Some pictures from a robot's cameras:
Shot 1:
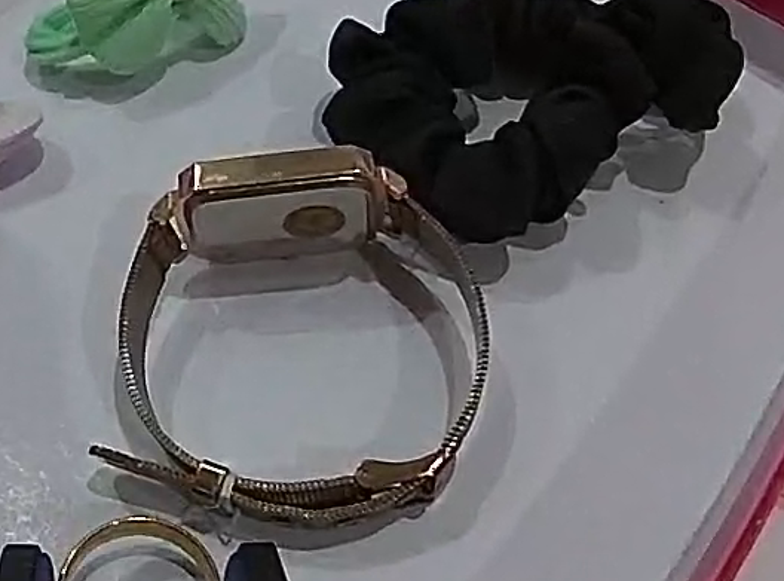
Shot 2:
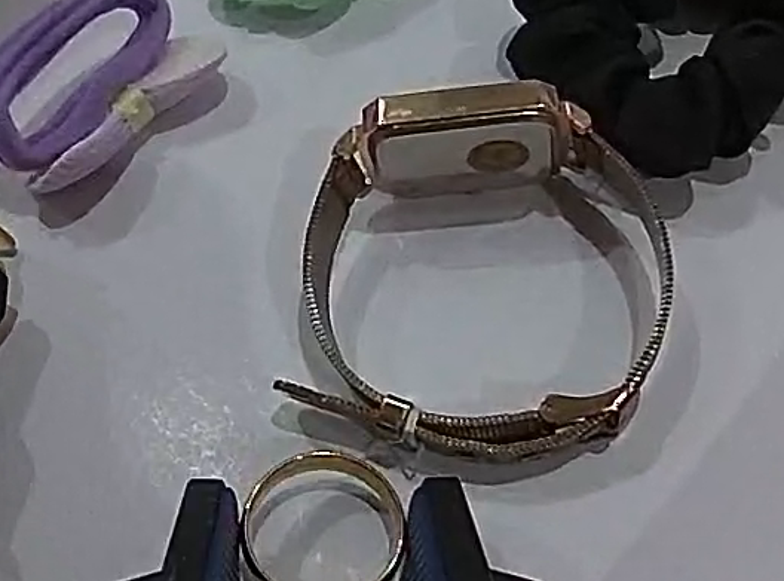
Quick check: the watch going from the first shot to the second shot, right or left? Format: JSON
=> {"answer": "right"}
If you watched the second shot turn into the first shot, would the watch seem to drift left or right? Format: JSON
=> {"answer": "left"}
